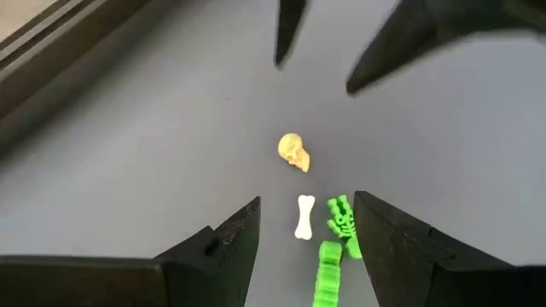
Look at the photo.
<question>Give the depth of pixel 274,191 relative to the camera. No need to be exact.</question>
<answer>17 cm.</answer>
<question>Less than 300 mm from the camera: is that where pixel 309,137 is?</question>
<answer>Yep.</answer>
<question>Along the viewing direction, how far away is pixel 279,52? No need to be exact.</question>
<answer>13 cm.</answer>
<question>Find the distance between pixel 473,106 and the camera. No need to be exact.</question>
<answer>19 cm.</answer>
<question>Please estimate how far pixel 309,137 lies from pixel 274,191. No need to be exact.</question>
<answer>4 cm.</answer>
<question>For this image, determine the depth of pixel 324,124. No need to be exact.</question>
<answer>18 cm.</answer>
